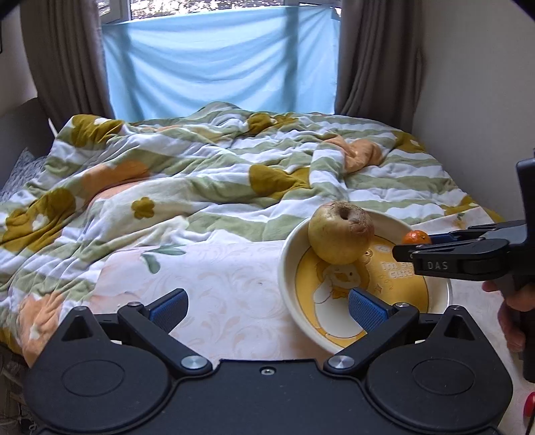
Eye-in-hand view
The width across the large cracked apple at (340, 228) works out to 0.067 m.
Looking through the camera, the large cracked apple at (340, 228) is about 0.238 m away.
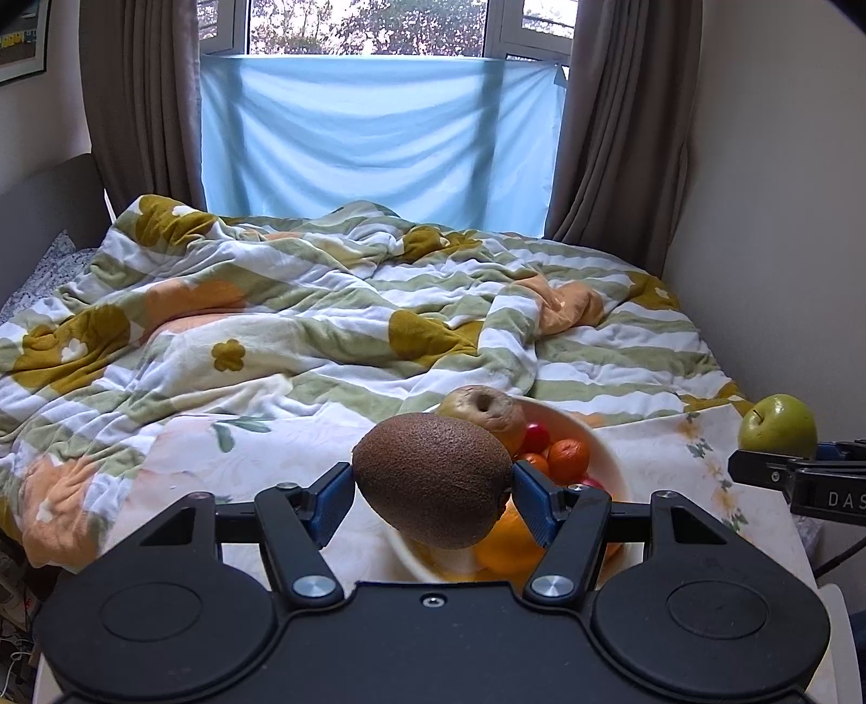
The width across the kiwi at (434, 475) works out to 0.053 m.
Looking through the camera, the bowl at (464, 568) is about 0.261 m away.
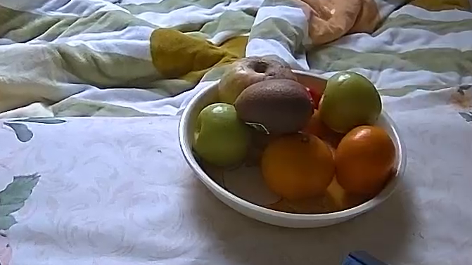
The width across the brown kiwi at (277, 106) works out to 0.043 m.
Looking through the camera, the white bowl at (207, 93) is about 0.482 m away.
